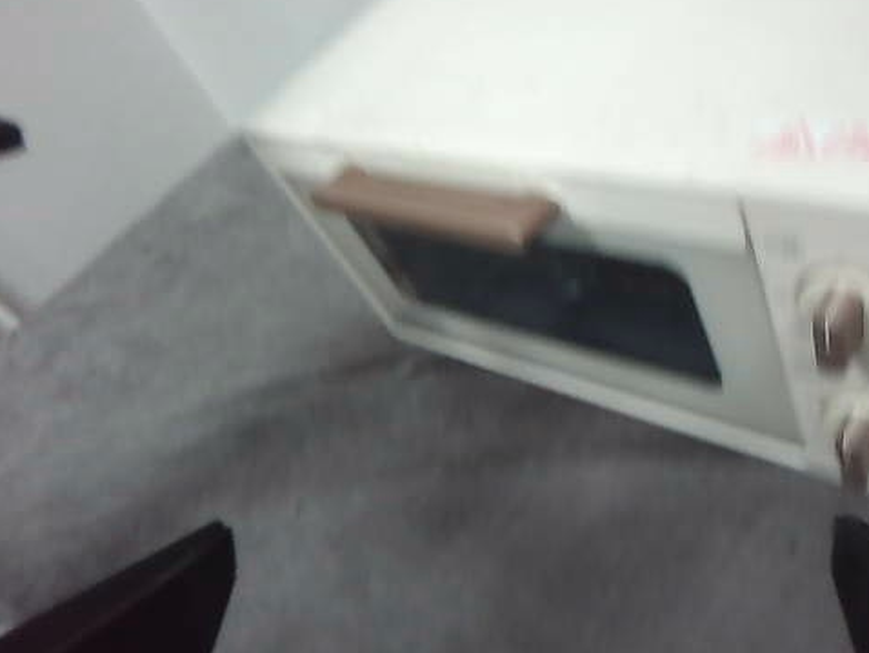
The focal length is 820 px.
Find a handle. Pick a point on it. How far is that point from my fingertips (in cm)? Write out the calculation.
Where the fingertips would meet: pixel (539, 545), depth ≈ 12.3 cm
Handle: pixel (504, 222), depth ≈ 32.2 cm
Forward = object depth - fingertip depth = 32.2 - 12.3 = 19.9 cm
Right of the fingertips ≈ -1.2 cm
Down from the fingertips ≈ -7.9 cm
Distance = √(forward² + right² + down²) = √(19.9² + (-1.2)² + (-7.9)²) = 21.4 cm
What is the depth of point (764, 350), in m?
0.33
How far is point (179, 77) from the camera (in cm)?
142.6
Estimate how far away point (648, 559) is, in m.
0.41
